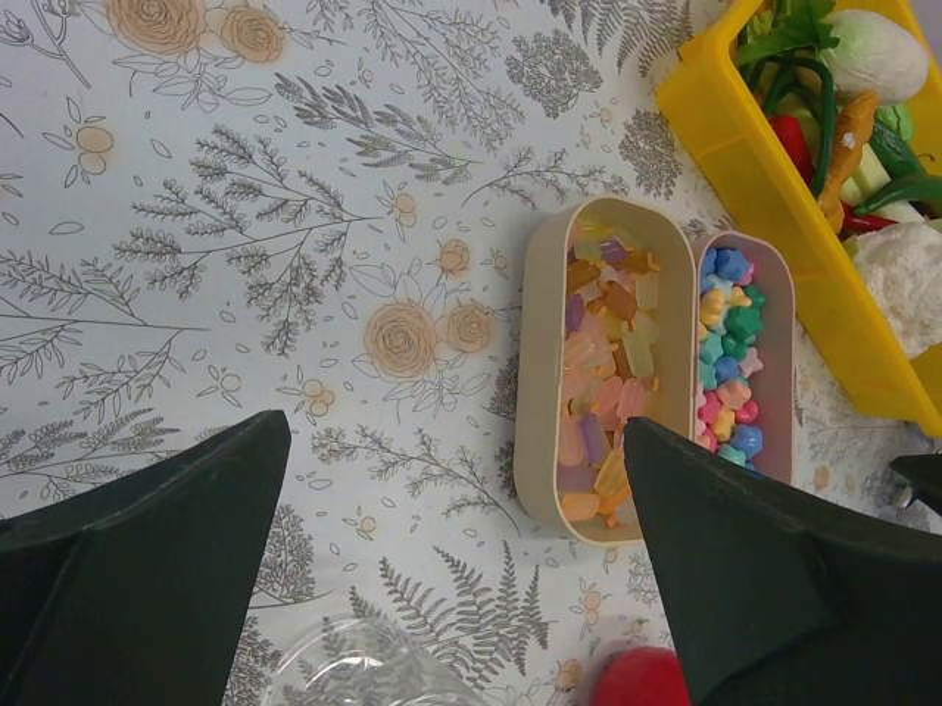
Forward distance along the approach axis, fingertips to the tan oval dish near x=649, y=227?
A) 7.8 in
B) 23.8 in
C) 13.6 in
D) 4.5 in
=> A
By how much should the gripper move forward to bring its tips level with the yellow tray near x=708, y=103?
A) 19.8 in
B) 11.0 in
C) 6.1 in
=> B
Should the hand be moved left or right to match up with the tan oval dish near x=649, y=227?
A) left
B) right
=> B
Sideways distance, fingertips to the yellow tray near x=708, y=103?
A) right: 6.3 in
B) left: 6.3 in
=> A
